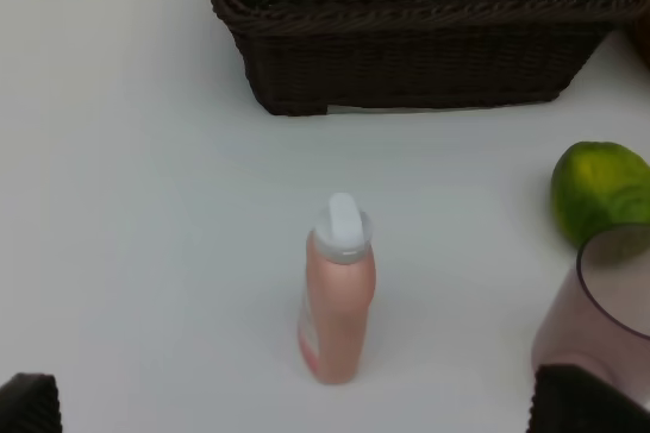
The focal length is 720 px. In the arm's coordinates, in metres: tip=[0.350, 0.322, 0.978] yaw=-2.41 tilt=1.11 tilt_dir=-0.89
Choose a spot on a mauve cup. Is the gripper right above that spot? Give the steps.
Mauve cup: at (595, 327)
Going straight down, the gripper lands: below the image
Offset right in the image ≈ 0.161 m
Offset up in the image ≈ 0.118 m
Image right, in the arm's axes = (cos(yaw), sin(yaw)) = (cos(-2.41), sin(-2.41)) = (-0.744, -0.668)
Image up, in the arm's axes = (-sin(yaw), cos(yaw)) = (0.668, -0.744)
Move = offset right × image right + offset up × image up = 0.161 × (-0.744, -0.668) + 0.118 × (0.668, -0.744) = (-0.041, -0.195) m
Target = tip + move = (0.350, 0.322) + (-0.041, -0.195) = (0.309, 0.127) m
Length of the move = √((-0.041)² + (-0.195)²) = 0.199 m
Lined up (within 0.02 m)? 0.199 ≥ 0.02, so no
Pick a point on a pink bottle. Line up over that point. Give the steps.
Pink bottle: at (338, 294)
Going straight down, the gripper lands: below the image
Offset right in the image ≈ 0.044 m
Offset up in the image ≈ 0.135 m
Image right, in the arm's axes = (cos(yaw), sin(yaw)) = (cos(-2.41), sin(-2.41)) = (-0.744, -0.668)
Image up, in the arm's axes = (-sin(yaw), cos(yaw)) = (0.668, -0.744)
Move = offset right × image right + offset up × image up = 0.044 × (-0.744, -0.668) + 0.135 × (0.668, -0.744) = (0.057, -0.130) m
Target = tip + move = (0.350, 0.322) + (0.057, -0.130) = (0.407, 0.192) m
Length of the move = √(0.057² + (-0.130)²) = 0.142 m
Lined up before the move (within 0.02 m)? 0.142 ≥ 0.02, so no
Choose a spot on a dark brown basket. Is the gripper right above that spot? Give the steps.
Dark brown basket: at (349, 16)
Going straight down, the gripper lands: below the image
Offset right in the image ≈ 0.060 m
Offset up in the image ≈ 0.328 m
Image right, in the arm's axes = (cos(yaw), sin(yaw)) = (cos(-2.41), sin(-2.41)) = (-0.744, -0.668)
Image up, in the arm's axes = (-sin(yaw), cos(yaw)) = (0.668, -0.744)
Move = offset right × image right + offset up × image up = 0.060 × (-0.744, -0.668) + 0.328 × (0.668, -0.744) = (0.174, -0.284) m
Target = tip + move = (0.350, 0.322) + (0.174, -0.284) = (0.524, 0.038) m
Length of the move = √(0.174² + (-0.284)²) = 0.333 m
Lined up (within 0.02 m)? 0.333 ≥ 0.02, so no
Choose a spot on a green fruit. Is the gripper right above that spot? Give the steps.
Green fruit: at (600, 181)
Going straight down, the gripper lands: below the image
Offset right in the image ≈ 0.212 m
Offset up in the image ≈ 0.239 m
Image right, in the arm's axes = (cos(yaw), sin(yaw)) = (cos(-2.41), sin(-2.41)) = (-0.744, -0.668)
Image up, in the arm's axes = (-sin(yaw), cos(yaw)) = (0.668, -0.744)
Move = offset right × image right + offset up × image up = 0.212 × (-0.744, -0.668) + 0.239 × (0.668, -0.744) = (0.002, -0.319) m
Target = tip + move = (0.350, 0.322) + (0.002, -0.319) = (0.352, 0.003) m
Length of the move = √(0.002² + (-0.319)²) = 0.319 m
Lined up (within 0.02 m)? 0.319 ≥ 0.02, so no
